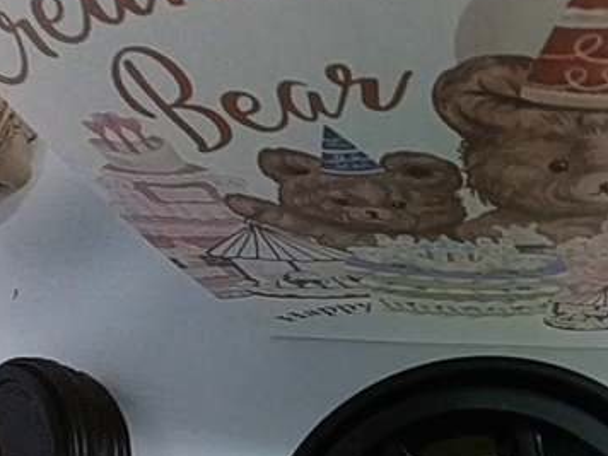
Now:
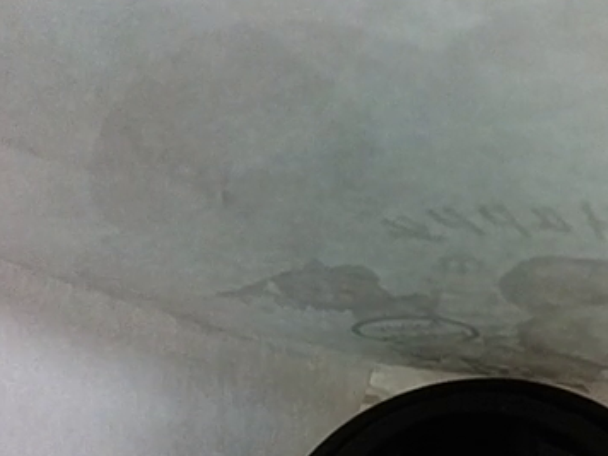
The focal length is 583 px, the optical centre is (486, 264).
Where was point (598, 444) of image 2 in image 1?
moved
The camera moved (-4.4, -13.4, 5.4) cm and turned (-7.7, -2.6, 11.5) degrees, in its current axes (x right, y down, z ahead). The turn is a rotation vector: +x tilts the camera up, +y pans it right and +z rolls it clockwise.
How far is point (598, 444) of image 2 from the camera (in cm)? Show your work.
In image 1: it moved, so can't triangulate
Depth ≈ 9.3 cm
